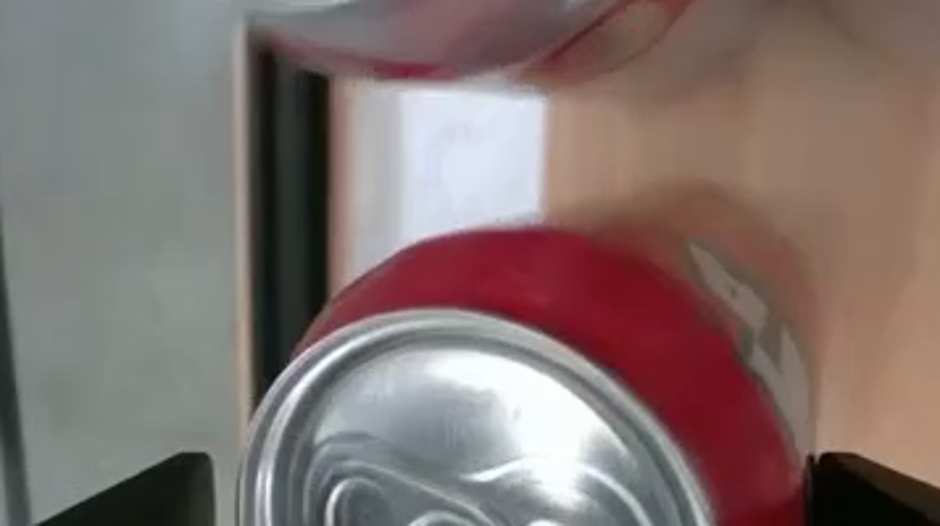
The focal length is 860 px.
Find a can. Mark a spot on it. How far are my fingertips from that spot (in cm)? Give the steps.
Where the fingertips would meet: at (502, 489), depth ≈ 11.0 cm
Can: at (525, 524), depth ≈ 8.5 cm
Ahead = object depth - fingertip depth = 8.5 - 11.0 = -2.5 cm
Right of the fingertips ≈ 0.0 cm
Down from the fingertips ≈ -0.1 cm
Total distance = √(ahead² + right² + down²) = √((-2.5)² + 0.0² + (-0.1)²) = 2.5 cm
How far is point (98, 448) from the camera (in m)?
1.475
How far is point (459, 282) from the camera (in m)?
0.087
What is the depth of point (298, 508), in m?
0.095
